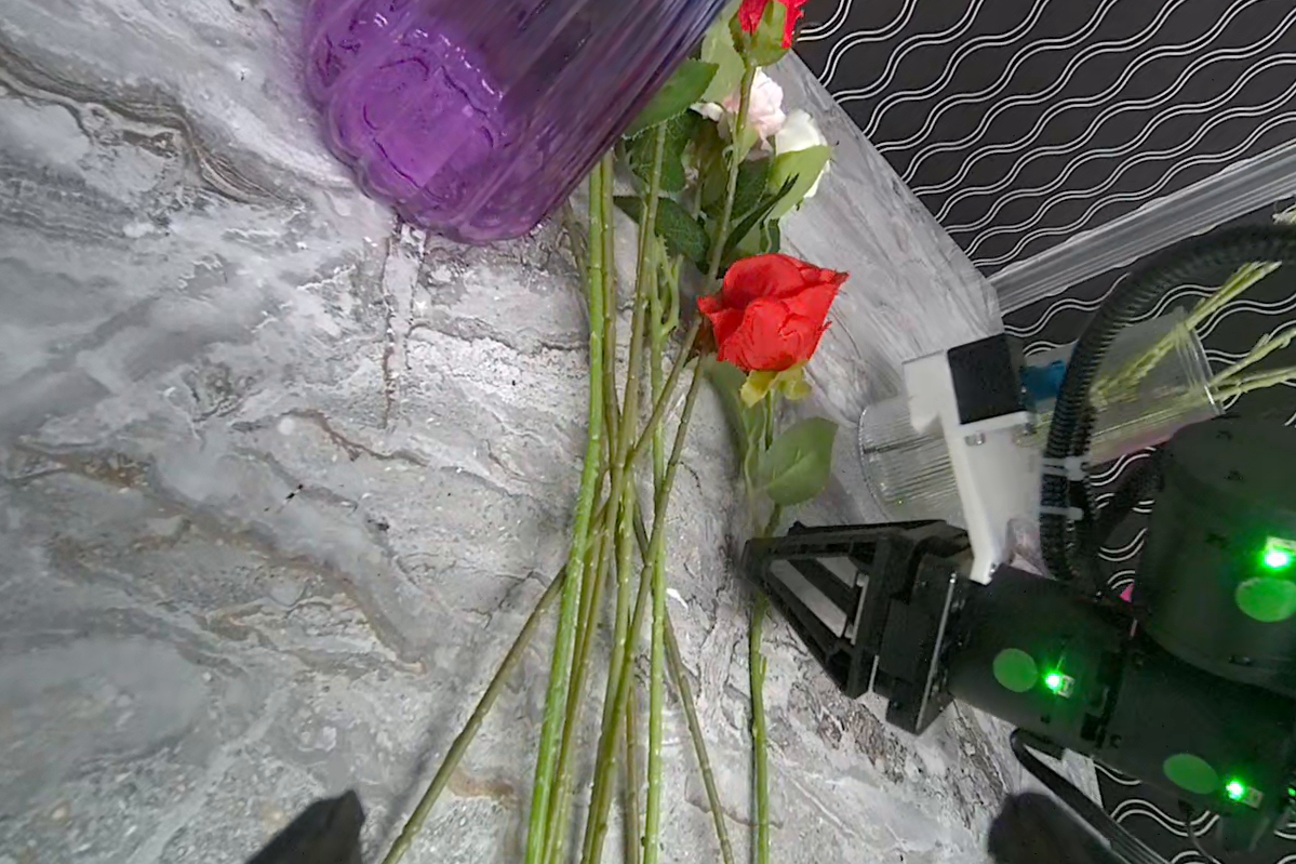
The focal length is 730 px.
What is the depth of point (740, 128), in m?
0.380
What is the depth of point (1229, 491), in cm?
21.1
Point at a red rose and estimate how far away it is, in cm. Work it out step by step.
Pixel: (771, 305)
Edge pixels: (719, 290), (823, 334)
Span in pixels = √((823 − 719)² + (334 − 290)²) = 113 px
Actual span ≈ 5.5 cm
Depth = focal length × actual span / span in pixels = 730 × 5.5 / 113 = 35.5 cm
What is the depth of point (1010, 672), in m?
0.275
